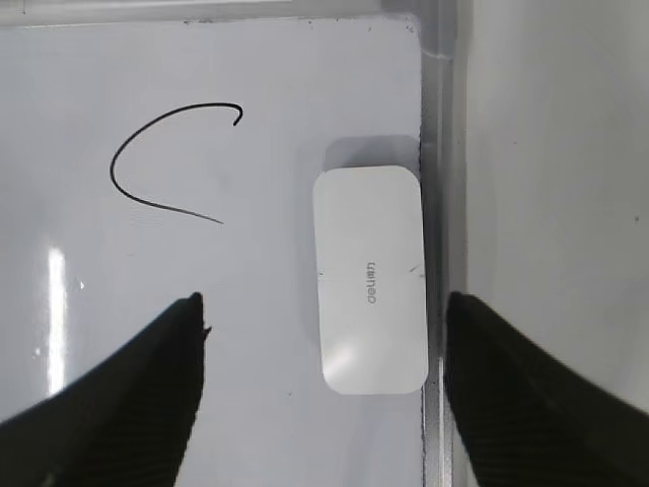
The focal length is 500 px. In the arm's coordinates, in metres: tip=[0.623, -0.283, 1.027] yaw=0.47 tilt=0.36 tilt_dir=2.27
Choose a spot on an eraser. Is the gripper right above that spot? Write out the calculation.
Eraser: pixel (368, 279)
Going straight down, the gripper lands at: (342, 246)
Gap right in the image ≈ 0.016 m
Gap up in the image ≈ -0.018 m
Image right, in the arm's axes = (cos(yaw), sin(yaw)) = (cos(0.47), sin(0.47)) = (0.892, 0.453)
Image up, in the arm's axes = (-sin(yaw), cos(yaw)) = (-0.453, 0.892)
Move = gap right · image right + gap up · image up = 0.016 · (0.892, 0.453) + (-0.018) · (-0.453, 0.892) = (0.022, -0.009) m
Target = tip + move = (0.623, -0.283) + (0.022, -0.009) = (0.645, -0.292) m
Distance to move = √(0.022² + (-0.009)²) = 0.024 m
Lined up (within 0.02 m)? 0.024 ≥ 0.02, so no
